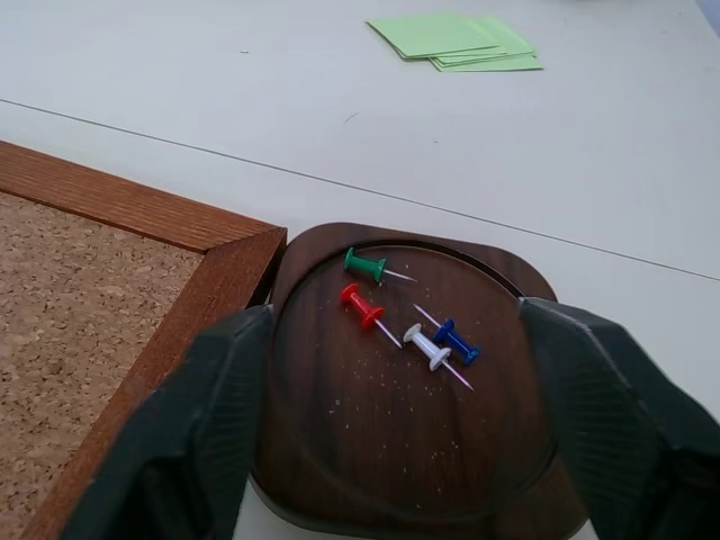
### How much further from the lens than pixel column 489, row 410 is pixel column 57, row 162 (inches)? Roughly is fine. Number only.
1

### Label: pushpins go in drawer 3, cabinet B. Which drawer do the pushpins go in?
The pushpins go in drawer 3.

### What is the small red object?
It is a pushpin.

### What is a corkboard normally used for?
It is used for pinning up notes and papers.

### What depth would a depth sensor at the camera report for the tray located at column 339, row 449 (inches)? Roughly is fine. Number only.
5

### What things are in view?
Pushpins, a dark wooden tray, a framed corkboard, green paper notes, a white surface and gripper fingers.

